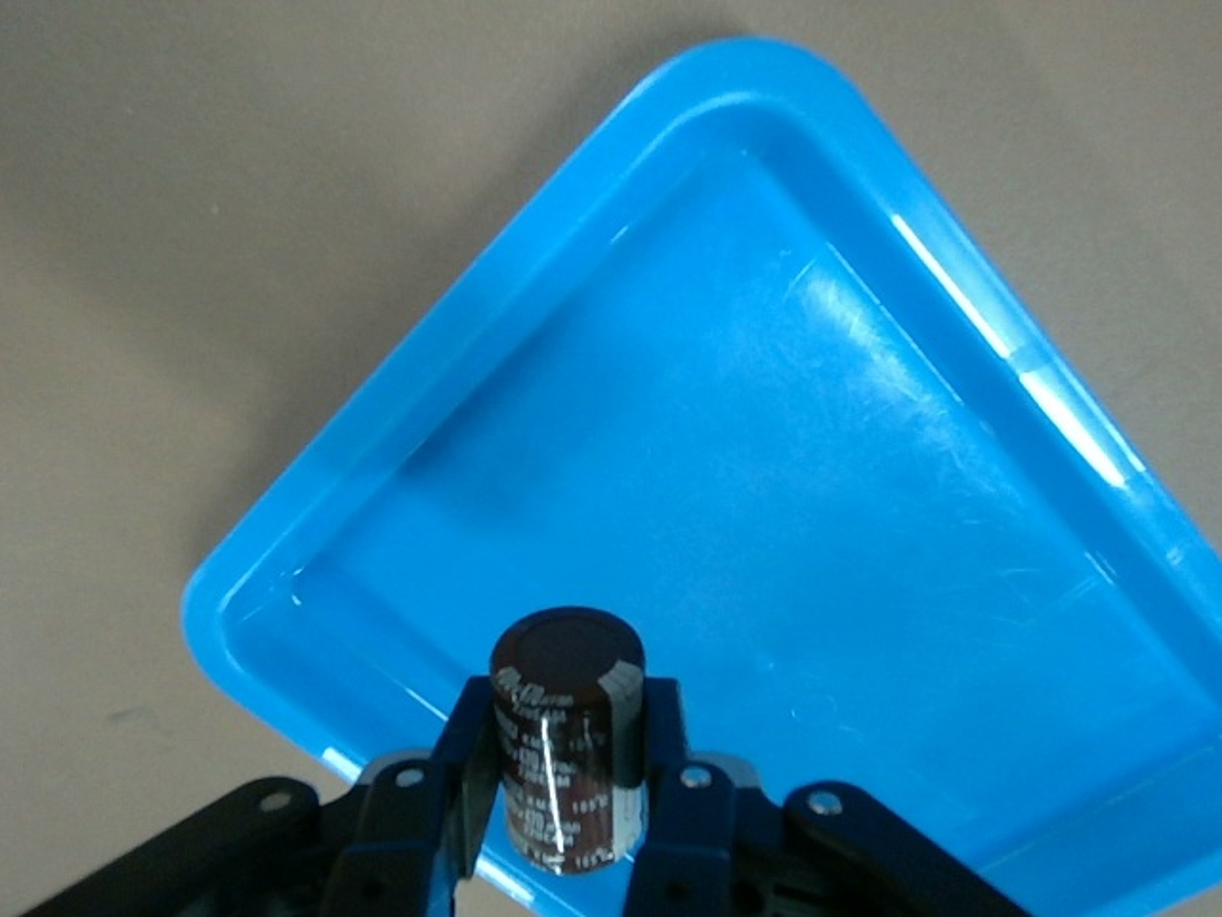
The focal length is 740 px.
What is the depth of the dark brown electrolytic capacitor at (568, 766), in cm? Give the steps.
Actual span ~ 5.2 cm
Endpoints: (566, 608), (570, 873)
Span in the image = sqrt((570 - 566)**2 + (873 - 608)**2) = 265 px
Distance = focal length * actual span / span in the image = 740 * 5.2 / 265 = 14.5 cm
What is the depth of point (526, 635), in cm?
14.5
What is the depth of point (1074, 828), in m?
0.289
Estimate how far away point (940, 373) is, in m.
0.222
